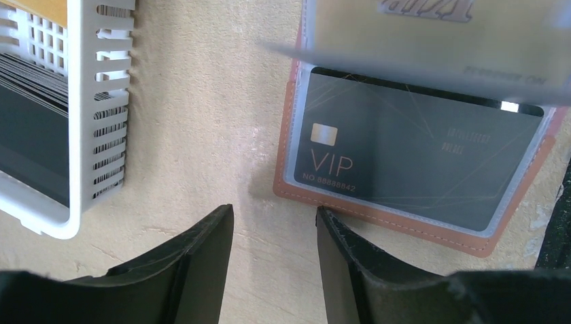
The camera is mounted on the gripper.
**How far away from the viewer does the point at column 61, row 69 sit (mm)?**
168 mm

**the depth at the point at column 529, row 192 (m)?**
0.118 m

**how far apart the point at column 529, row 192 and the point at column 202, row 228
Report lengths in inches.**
5.2 in

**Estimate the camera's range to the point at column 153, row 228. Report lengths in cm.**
19.2 cm

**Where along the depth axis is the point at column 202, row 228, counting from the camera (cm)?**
10.7 cm

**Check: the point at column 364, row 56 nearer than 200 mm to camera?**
yes

